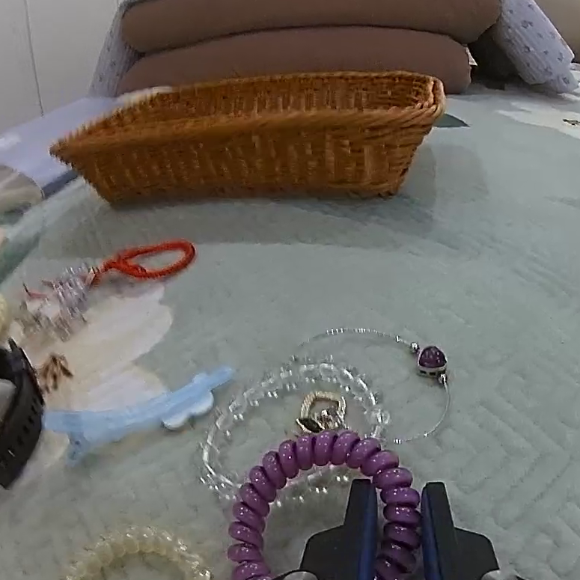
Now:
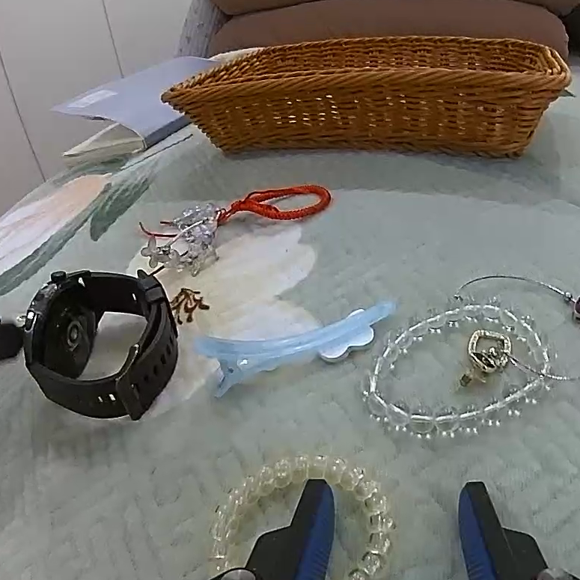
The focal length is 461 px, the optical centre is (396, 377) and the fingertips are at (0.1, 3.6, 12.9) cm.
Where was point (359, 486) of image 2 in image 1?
[183, 558]
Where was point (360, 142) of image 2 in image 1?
[234, 190]
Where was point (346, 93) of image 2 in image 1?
[216, 141]
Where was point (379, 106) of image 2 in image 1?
[249, 153]
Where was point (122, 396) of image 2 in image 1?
out of view
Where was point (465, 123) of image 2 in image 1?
[334, 165]
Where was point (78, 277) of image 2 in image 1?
out of view
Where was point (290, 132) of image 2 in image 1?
[168, 181]
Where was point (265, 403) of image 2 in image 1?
[111, 473]
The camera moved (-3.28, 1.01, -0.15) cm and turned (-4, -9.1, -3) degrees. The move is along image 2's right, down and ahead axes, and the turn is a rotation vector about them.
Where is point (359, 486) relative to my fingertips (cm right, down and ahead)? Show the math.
In image 1: (183, 558)
Lens distortion: too large to triangulate
Depth ≈ 12.9 cm
Right of the camera = (x − centre x) × depth ÷ focal length = (359 − 396) × 12.9 ÷ 461 = -1.0 cm
Down from the camera = (y − centre y) × depth ÷ focal length = (486 − 377) × 12.9 ÷ 461 = 3.1 cm
Offset = (right, down, depth) − fingertips = (-1.0, 3.1, 12.9) − (0.1, 3.6, 12.9) = (-1.1, -0.5, 0.0) cm
Between the fingers? yes
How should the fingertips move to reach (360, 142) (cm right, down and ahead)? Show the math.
In image 1: (234, 190)
Lens distortion: too large to triangulate
Depth ≈ 28.4 cm
Right of the camera ≈ -2.5 cm
Down from the camera ≈ -16.0 cm
Offset = (right, down, depth) − fingertips = (-2.5, -16.0, 28.4) − (0.1, 3.6, 12.9) = (-2.6, -19.6, 15.5) cm
Between the fingers? no
